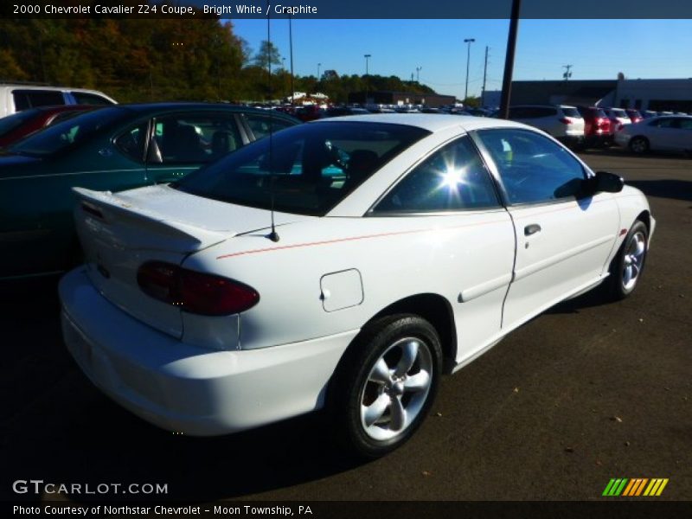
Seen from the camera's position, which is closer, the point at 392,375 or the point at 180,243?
the point at 180,243

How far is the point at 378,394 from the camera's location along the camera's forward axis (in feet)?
8.30

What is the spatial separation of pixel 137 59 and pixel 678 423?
3215 cm

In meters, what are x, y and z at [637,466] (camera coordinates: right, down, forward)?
(1.34, 0.95, 2.54)

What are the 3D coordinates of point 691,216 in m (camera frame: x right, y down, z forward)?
(5.36, -0.66, 8.59)

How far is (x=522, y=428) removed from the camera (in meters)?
2.82

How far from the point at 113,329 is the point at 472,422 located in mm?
1800

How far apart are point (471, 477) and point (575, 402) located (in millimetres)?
977

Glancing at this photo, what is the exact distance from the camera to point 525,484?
2398 millimetres

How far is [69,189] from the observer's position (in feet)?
12.6

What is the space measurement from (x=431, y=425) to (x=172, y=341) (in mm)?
1434

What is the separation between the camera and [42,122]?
6098 mm

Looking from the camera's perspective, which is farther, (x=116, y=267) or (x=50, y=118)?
(x=50, y=118)

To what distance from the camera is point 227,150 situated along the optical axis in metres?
5.00

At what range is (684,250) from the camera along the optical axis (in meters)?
6.43

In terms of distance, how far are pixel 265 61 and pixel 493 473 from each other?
232 cm

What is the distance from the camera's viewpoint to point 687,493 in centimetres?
236

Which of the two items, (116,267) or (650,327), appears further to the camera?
(650,327)

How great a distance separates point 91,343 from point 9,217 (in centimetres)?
175

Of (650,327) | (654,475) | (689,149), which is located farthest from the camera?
(689,149)

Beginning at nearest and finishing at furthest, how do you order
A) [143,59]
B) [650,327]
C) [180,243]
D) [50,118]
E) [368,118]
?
[180,243], [368,118], [650,327], [50,118], [143,59]

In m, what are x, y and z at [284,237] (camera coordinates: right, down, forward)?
(-0.24, -0.09, 2.15)

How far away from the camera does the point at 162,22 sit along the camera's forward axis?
16953mm
